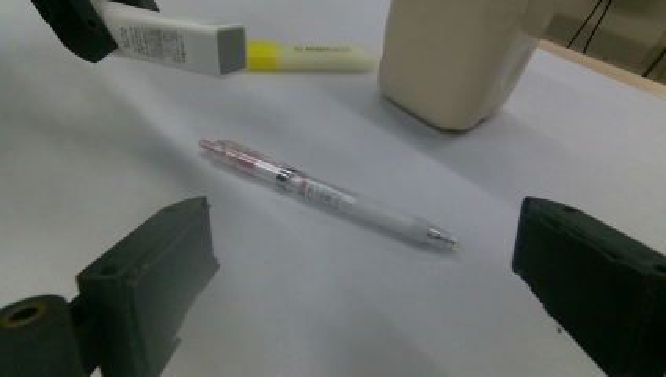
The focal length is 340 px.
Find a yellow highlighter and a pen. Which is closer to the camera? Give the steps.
Yellow highlighter: at (270, 57), depth ≈ 26.4 cm
Pen: at (231, 153), depth ≈ 18.7 cm
Depths: 18.7 < 26.4
Closer: pen
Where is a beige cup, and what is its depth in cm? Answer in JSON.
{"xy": [459, 43], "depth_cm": 18.9}
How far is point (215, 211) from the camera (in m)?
0.17
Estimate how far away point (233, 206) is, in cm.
17.3
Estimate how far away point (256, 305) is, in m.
0.14
